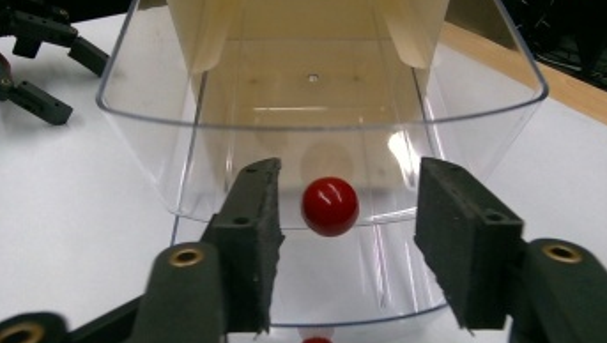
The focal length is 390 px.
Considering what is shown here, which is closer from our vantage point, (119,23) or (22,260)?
(22,260)

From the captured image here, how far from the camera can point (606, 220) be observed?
24.9 cm

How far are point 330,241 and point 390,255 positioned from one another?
0.038 meters

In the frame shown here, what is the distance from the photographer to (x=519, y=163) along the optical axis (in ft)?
0.949

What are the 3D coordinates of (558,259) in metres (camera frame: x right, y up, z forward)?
(0.044, -0.015, 0.064)

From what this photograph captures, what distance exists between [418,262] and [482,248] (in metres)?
0.167

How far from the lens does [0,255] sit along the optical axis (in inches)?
9.33

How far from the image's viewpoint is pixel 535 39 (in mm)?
1598

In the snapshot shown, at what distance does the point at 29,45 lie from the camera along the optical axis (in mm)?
359

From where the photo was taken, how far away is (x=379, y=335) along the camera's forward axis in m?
0.199

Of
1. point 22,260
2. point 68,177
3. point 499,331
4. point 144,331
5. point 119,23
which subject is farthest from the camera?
point 119,23

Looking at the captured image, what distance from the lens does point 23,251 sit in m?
0.239

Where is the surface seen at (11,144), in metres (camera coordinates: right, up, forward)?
(-0.233, 0.022, 0.313)

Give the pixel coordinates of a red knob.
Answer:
[330, 207]

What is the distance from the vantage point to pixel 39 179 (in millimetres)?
284

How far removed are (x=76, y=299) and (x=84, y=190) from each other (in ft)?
0.290

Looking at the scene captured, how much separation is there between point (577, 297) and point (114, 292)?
8.83 inches

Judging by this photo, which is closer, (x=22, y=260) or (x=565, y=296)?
(x=565, y=296)
